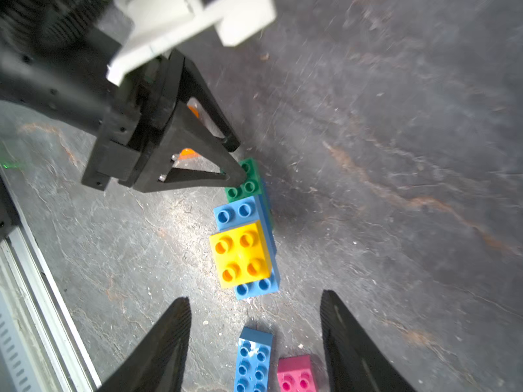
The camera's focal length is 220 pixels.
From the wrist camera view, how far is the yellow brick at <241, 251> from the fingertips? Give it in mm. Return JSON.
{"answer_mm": 54}

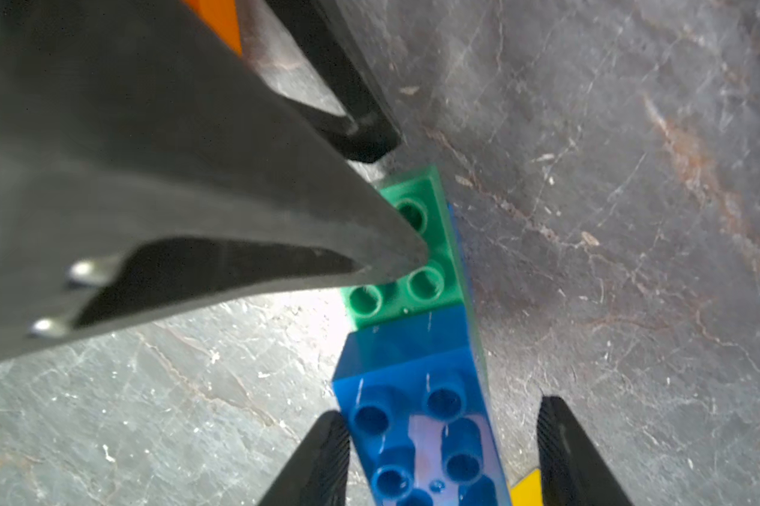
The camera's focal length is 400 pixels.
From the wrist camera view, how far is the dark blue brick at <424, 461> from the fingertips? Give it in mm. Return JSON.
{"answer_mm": 5}

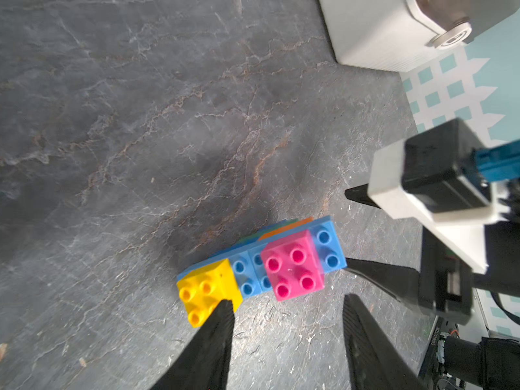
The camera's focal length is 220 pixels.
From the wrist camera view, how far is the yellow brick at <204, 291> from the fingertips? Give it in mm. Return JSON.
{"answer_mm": 72}

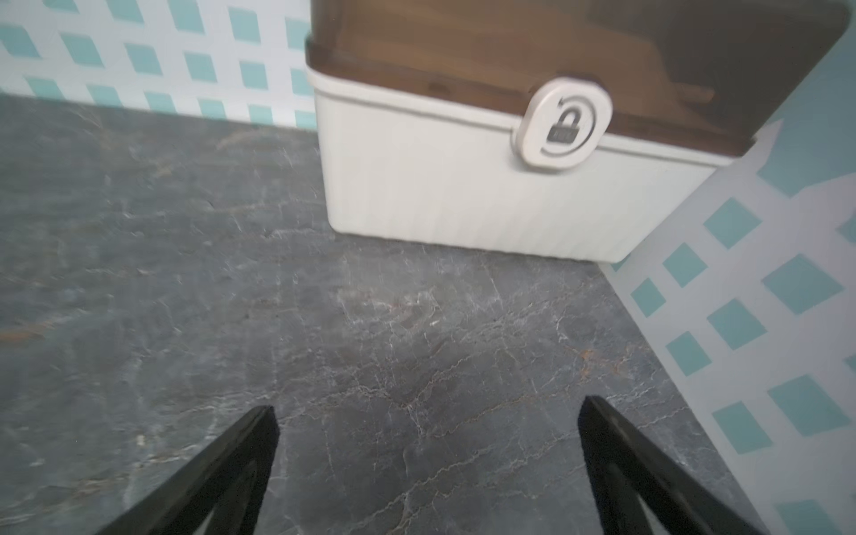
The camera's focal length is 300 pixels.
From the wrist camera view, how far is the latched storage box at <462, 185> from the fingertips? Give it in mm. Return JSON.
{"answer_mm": 177}

